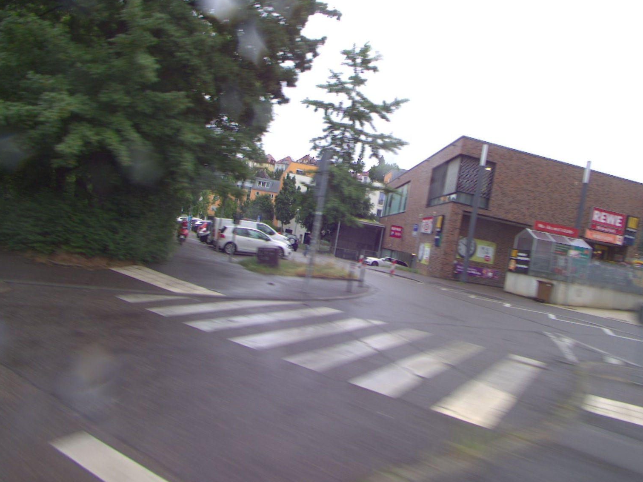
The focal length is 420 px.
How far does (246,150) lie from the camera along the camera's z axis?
38.7 ft

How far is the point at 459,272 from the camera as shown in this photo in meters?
27.3

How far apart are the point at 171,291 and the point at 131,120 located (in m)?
3.63

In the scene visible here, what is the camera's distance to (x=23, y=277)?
27.5 ft

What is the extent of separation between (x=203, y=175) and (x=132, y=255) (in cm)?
251

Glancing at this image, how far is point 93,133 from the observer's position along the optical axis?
850 centimetres

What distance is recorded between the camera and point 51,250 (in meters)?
9.82

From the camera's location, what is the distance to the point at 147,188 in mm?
10927

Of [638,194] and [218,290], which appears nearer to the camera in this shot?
[218,290]

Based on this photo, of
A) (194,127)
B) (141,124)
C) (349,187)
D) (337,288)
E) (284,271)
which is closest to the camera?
(141,124)

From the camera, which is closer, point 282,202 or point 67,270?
point 67,270

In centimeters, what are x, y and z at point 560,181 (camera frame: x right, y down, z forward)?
(1665, -399, 2844)

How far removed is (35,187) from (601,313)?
22.0m

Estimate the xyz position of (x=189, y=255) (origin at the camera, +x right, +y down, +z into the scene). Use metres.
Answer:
(-4.90, 0.53, 15.92)

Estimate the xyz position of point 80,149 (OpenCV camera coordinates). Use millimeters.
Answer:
(-4354, -1584, 7897)

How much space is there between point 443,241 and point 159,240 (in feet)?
65.2

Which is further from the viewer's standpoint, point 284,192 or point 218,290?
point 284,192

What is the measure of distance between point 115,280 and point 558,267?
71.7 ft

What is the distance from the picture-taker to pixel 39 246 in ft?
31.8

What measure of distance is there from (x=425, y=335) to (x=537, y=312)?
8360 millimetres

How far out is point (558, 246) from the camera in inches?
877

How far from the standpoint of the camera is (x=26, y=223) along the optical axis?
994 centimetres

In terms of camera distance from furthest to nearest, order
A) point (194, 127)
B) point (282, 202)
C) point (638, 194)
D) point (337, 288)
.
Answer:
point (282, 202) > point (638, 194) > point (337, 288) > point (194, 127)
